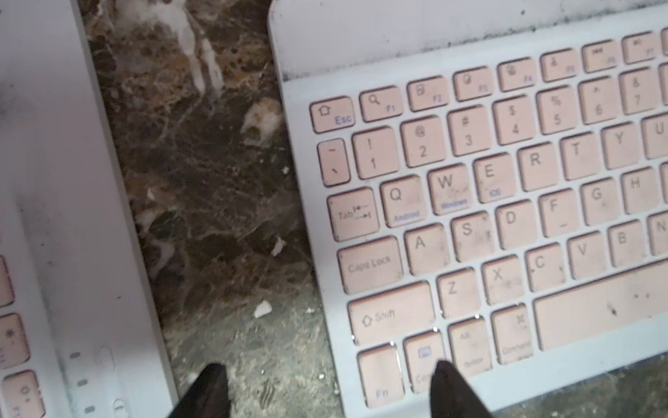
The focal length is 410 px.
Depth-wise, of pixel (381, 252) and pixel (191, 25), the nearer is pixel (191, 25).
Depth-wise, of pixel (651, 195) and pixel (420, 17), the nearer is pixel (420, 17).
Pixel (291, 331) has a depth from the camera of 14 cm.
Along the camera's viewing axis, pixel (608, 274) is 16 cm out.
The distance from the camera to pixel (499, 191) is 15 cm.
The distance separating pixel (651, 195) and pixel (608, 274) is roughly 3 cm.
